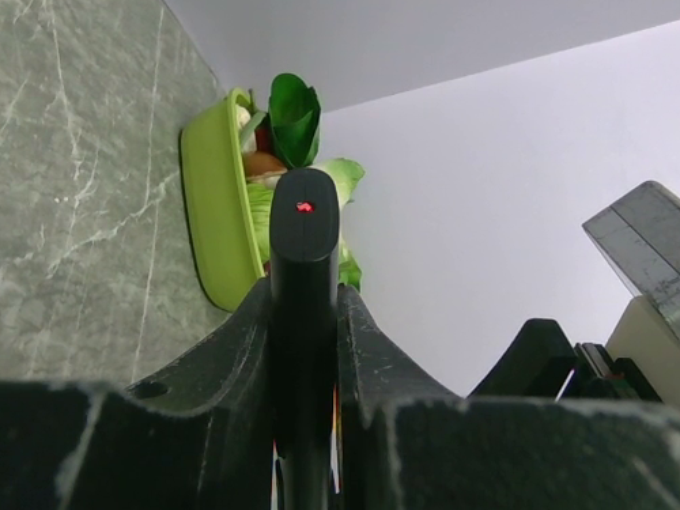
So how far away from us is the spot at pixel (324, 214) in this picture? -> The spot at pixel (324, 214) sits about 10.6 centimetres away.
Looking at this photo, what's the depth of the spot at pixel (138, 361)? -> 43.2 centimetres or so.
Is it more than 20 centimetres from the camera to the spot at pixel (634, 362)? Return a boolean. -> False
Tell me how far it is between the spot at pixel (161, 166) and the spot at pixel (510, 94). -> 65.0 centimetres or so.
